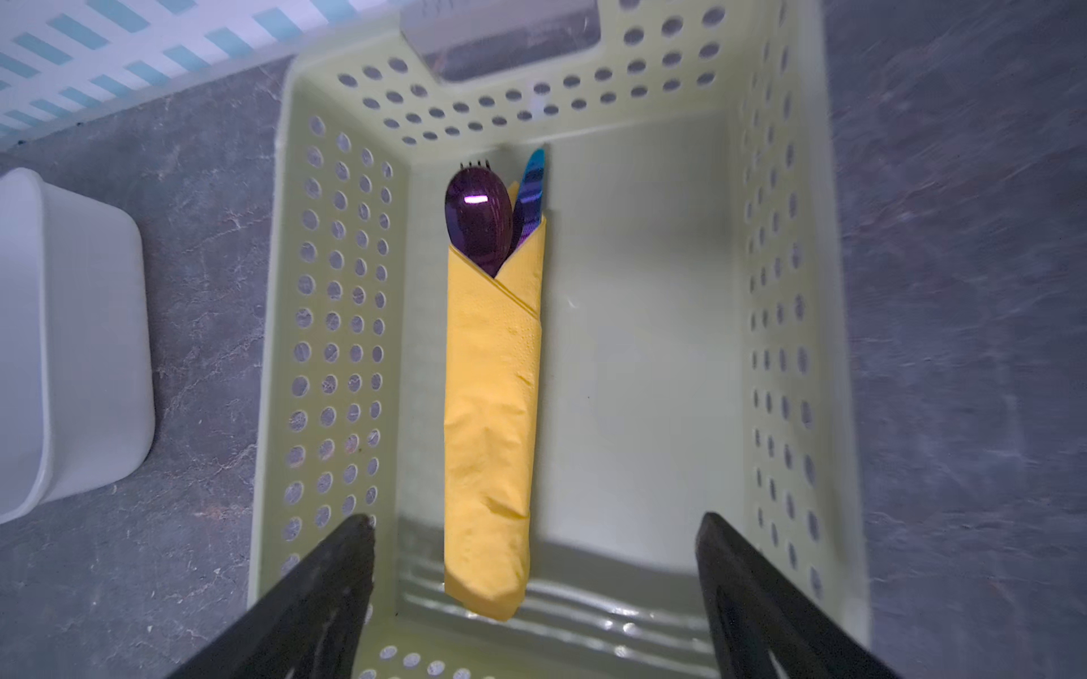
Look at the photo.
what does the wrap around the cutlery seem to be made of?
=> It looks like a soft paper napkin.
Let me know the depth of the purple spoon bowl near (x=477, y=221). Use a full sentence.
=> The purple spoon bowl near (x=477, y=221) appears at a camera distance of 20.5 cm.
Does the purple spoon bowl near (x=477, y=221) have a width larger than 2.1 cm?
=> Yes.
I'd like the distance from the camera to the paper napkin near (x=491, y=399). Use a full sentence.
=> Along the camera's viewing axis, the paper napkin near (x=491, y=399) is 20.1 cm out.
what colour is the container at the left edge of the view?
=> white
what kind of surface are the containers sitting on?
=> dark grey, stone-look surface with veining
